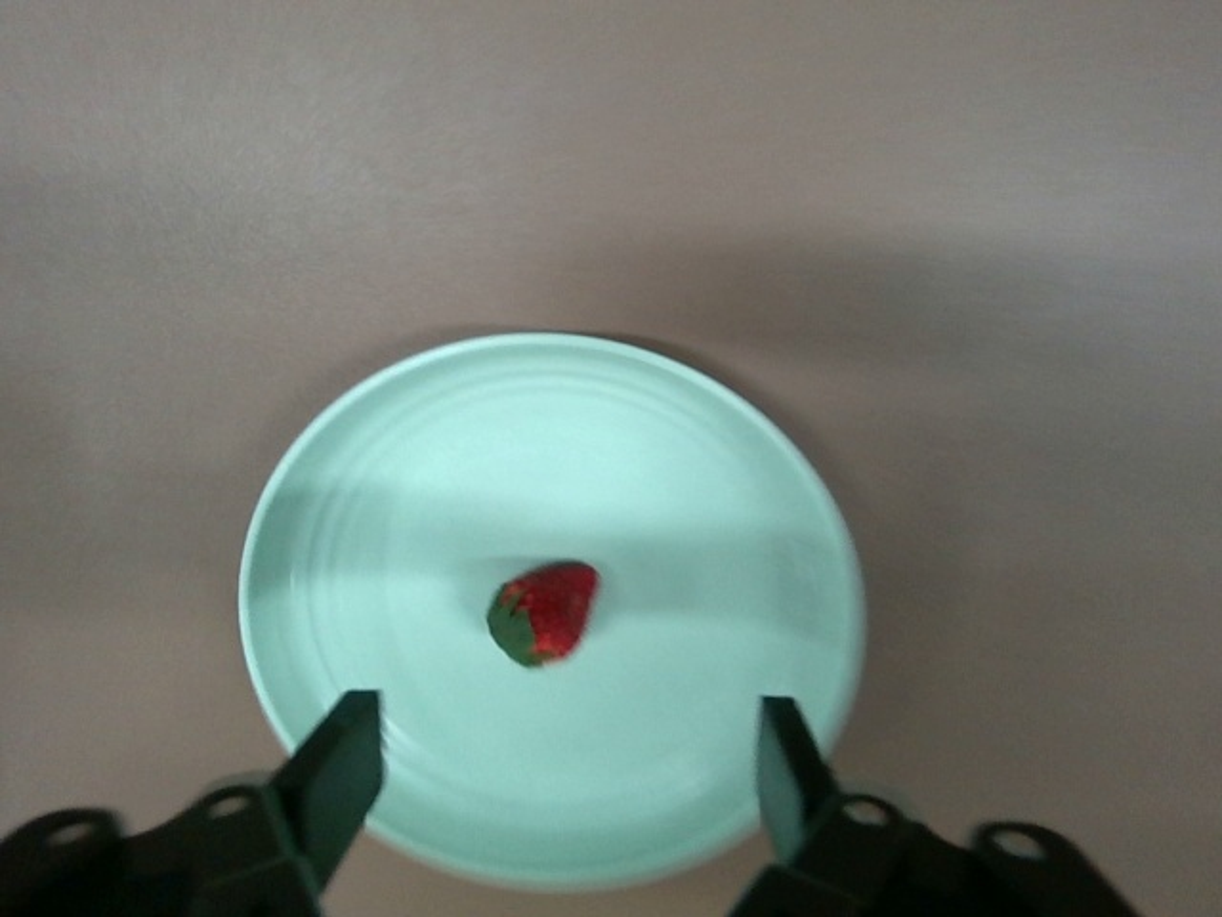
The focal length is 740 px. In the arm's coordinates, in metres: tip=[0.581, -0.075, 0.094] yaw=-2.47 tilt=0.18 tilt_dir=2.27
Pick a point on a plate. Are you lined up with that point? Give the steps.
Plate: at (493, 457)
Where the gripper would land: (583, 592)
Error right in the image ~ -0.028 m
Error up in the image ~ 0.044 m
Image right, in the arm's axes = (cos(yaw), sin(yaw)) = (cos(-2.47), sin(-2.47)) = (-0.783, -0.622)
Image up, in the arm's axes = (-sin(yaw), cos(yaw)) = (0.622, -0.783)
Move = error right * image right + error up * image up = -0.028 * (-0.783, -0.622) + 0.044 * (0.622, -0.783) = (0.049, -0.017) m
Target = tip + move = (0.581, -0.075) + (0.049, -0.017) = (0.630, -0.092) m
Length of the move = sqrt(0.049**2 + (-0.017)**2) = 0.052 m
Lined up (within 0.02 m)? 0.052 >= 0.02, so no
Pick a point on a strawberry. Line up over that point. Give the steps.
Strawberry: at (541, 610)
Where the gripper would land: (583, 592)
Error right in the image ~ -0.013 m
Error up in the image ~ -0.002 m
Image right, in the arm's axes = (cos(yaw), sin(yaw)) = (cos(-2.47), sin(-2.47)) = (-0.783, -0.622)
Image up, in the arm's axes = (-sin(yaw), cos(yaw)) = (0.622, -0.783)
Move = error right * image right + error up * image up = -0.013 * (-0.783, -0.622) + (-0.002) * (0.622, -0.783) = (0.009, 0.010) m
Target = tip + move = (0.581, -0.075) + (0.009, 0.010) = (0.590, -0.065) m
Length of the move = sqrt(0.009**2 + 0.010**2) = 0.013 m
Lined up before moving (within 0.02 m)? 0.013 < 0.02, so yes
